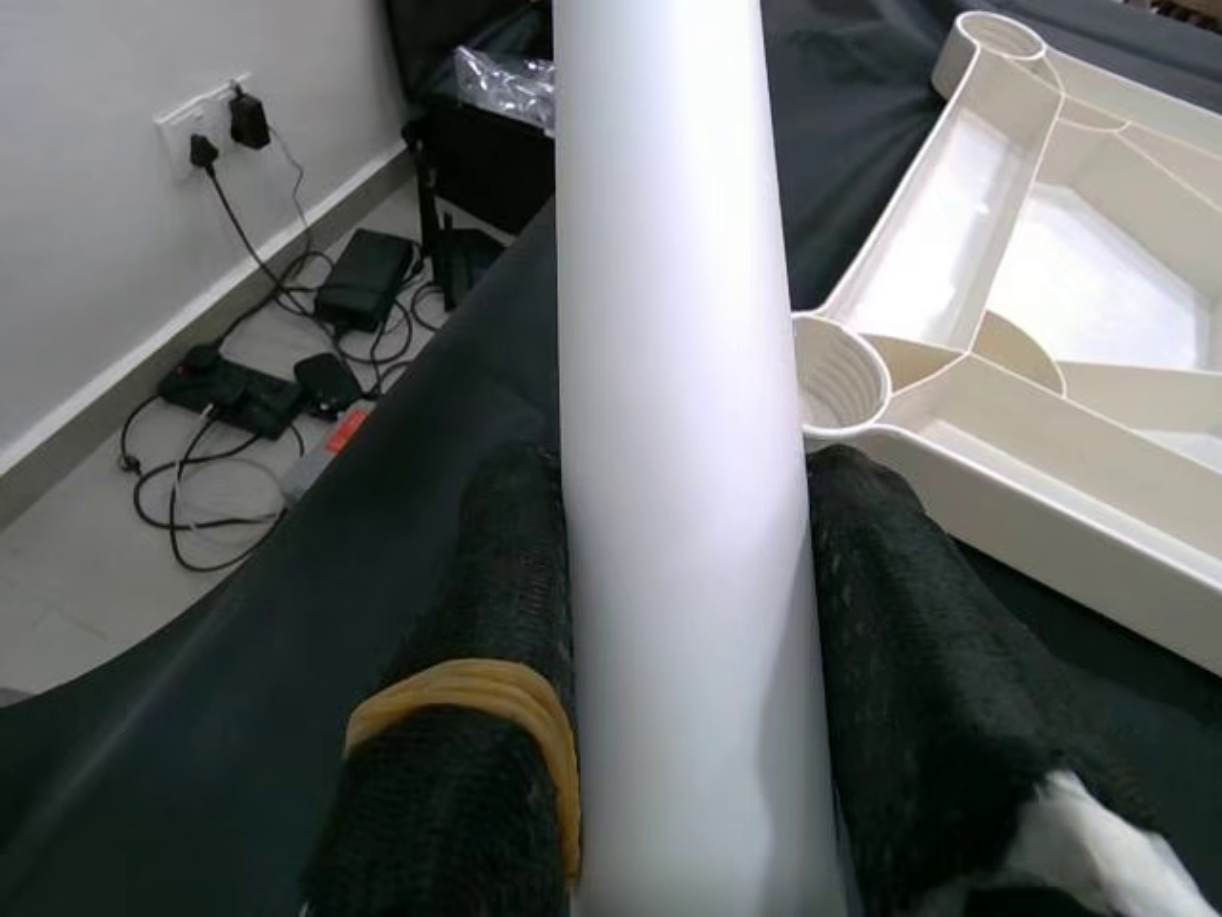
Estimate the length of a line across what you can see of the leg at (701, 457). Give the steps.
Actual size: about 2.6 cm
Opposite edges: (561, 462), (802, 455)
Size in the image = sqrt((802 - 561)^2 + (462 - 455)^2) = 241 px
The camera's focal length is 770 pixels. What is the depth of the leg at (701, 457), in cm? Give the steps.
Distance from the camera = focal length * actual size / size in the image = 770 * 2.6 / 241 = 8.3 cm
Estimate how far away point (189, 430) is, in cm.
104.5
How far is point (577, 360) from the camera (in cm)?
8.7
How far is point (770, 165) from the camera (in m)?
0.10
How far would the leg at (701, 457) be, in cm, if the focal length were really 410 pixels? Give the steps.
Distance from the camera = focal length * actual size / size in the image = 410 * 2.6 / 241 = 4.4 cm
